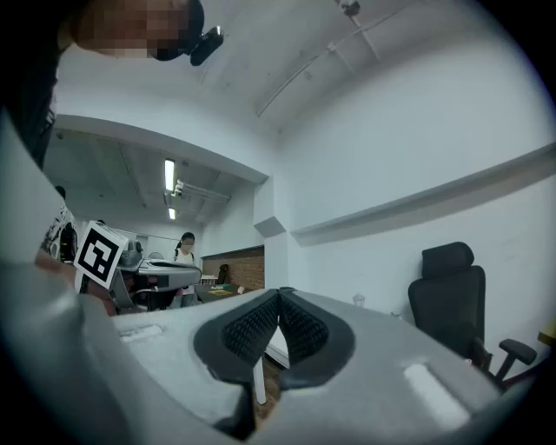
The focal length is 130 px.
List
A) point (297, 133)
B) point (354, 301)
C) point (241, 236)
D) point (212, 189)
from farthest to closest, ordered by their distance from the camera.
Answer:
point (212, 189)
point (241, 236)
point (297, 133)
point (354, 301)

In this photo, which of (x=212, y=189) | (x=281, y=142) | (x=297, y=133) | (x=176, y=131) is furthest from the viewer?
(x=212, y=189)

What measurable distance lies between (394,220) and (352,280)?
549 mm

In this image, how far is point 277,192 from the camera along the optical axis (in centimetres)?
138.0

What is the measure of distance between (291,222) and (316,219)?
301 millimetres

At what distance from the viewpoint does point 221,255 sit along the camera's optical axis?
3407 millimetres

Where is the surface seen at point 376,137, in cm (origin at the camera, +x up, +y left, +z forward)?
(64.6, -74.2, 76.6)

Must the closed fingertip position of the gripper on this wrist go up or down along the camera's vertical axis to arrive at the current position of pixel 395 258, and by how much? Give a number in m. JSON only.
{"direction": "down", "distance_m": 0.195}

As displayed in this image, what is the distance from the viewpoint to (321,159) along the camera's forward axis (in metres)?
1.159

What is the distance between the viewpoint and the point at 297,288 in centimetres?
118.6

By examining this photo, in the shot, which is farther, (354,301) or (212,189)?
(212,189)

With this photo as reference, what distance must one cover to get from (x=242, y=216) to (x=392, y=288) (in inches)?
92.47

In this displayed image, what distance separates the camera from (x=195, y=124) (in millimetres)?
1004

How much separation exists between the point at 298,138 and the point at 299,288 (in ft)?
5.721

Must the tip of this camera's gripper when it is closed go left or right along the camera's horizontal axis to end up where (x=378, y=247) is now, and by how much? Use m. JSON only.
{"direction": "right", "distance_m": 0.721}

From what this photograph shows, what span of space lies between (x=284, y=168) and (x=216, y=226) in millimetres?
3110

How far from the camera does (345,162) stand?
962 millimetres

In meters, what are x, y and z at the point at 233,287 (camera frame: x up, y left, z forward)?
(-1.117, 0.793, 2.042)

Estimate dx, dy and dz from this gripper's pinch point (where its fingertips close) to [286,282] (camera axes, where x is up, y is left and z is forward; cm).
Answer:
(-51.4, -6.9, 106.8)

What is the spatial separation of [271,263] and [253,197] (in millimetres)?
1288

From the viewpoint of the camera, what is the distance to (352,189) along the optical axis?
2.914 ft

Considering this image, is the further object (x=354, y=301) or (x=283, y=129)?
(x=283, y=129)

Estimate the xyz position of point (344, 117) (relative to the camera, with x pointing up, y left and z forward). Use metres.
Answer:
(1.027, -0.637, 1.012)

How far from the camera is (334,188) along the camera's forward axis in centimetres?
100.6

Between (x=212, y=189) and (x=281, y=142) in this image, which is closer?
(x=281, y=142)

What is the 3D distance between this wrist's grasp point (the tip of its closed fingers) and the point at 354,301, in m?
0.842

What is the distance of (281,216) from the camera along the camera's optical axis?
4.331ft
